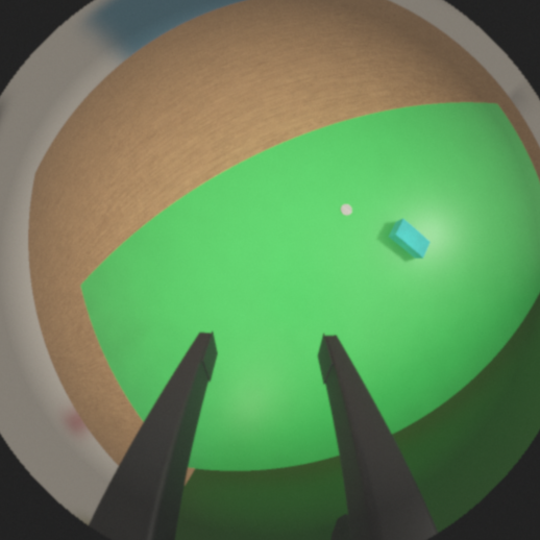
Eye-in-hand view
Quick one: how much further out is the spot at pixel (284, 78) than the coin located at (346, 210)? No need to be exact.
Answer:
65 centimeters
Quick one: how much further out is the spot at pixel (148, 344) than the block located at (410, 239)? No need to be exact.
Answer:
11 centimeters
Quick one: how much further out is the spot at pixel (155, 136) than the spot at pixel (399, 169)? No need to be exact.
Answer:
82 centimeters
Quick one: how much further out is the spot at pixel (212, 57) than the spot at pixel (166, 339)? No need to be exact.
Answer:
67 centimeters
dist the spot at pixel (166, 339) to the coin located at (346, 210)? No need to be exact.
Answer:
45 centimeters
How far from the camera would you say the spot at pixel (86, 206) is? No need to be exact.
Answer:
126 centimeters
